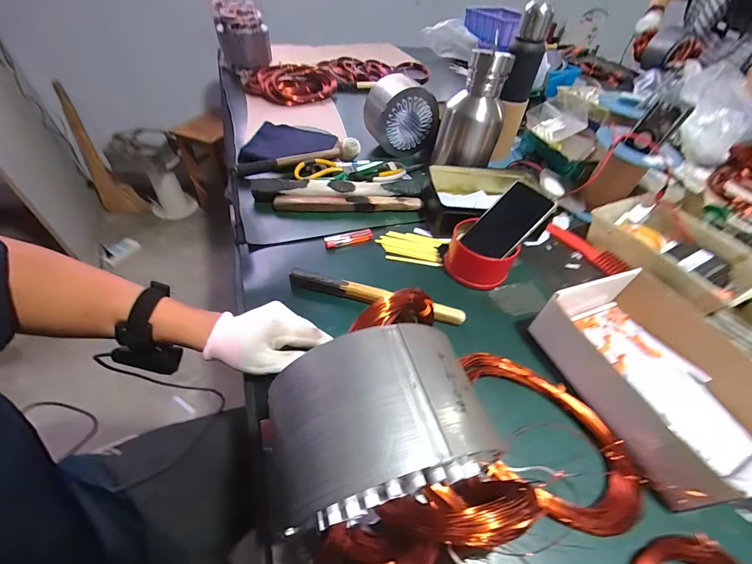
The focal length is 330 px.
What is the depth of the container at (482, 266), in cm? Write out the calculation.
Endpoints: (450, 239), (508, 275)
True span ≈ 11.0 cm
Apparent span = √((508 − 450)² + (275 − 239)²) = 68 px
Distance from the camera = focal length × true span ÷ apparent span = 330 × 11.0 ÷ 68 = 53.4 cm
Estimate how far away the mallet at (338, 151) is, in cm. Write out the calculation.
Endpoints: (237, 166), (360, 147)
True span ≈ 26.4 cm
Apparent span = √((360 − 237)² + (166 − 147)²) = 124 px
Distance from the camera = focal length × true span ÷ apparent span = 330 × 26.4 ÷ 124 = 70.3 cm
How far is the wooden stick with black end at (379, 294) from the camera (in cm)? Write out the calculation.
Endpoints: (289, 275), (465, 318)
True span ≈ 26.6 cm
Apparent span = √((465 − 289)² + (318 − 275)²) = 181 px
Distance from the camera = focal length × true span ÷ apparent span = 330 × 26.6 ÷ 181 = 48.5 cm
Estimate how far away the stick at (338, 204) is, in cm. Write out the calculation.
Endpoints: (272, 203), (422, 204)
True span ≈ 28.6 cm
Apparent span = √((422 − 272)² + (204 − 203)²) = 150 px
Distance from the camera = focal length × true span ÷ apparent span = 330 × 28.6 ÷ 150 = 62.9 cm
